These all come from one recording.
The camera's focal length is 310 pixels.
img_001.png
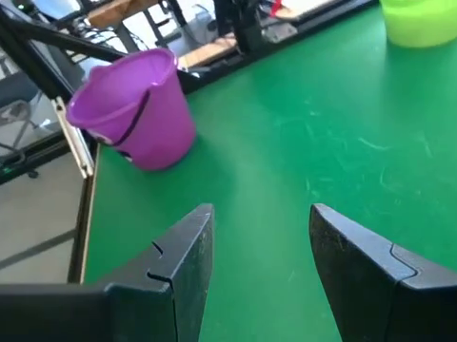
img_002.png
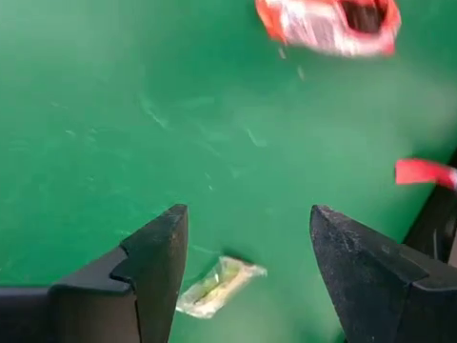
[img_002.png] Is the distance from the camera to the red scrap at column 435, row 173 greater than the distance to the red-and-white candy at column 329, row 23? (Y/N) Y
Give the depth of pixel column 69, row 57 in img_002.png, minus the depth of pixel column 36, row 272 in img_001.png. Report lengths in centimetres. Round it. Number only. -160
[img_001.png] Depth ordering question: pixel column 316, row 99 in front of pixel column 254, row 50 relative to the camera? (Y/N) Y
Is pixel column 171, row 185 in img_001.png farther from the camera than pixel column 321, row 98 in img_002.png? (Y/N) Y
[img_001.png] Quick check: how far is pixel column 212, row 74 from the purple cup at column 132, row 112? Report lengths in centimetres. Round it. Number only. 27
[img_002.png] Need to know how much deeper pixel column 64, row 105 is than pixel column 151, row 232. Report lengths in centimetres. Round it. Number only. 11
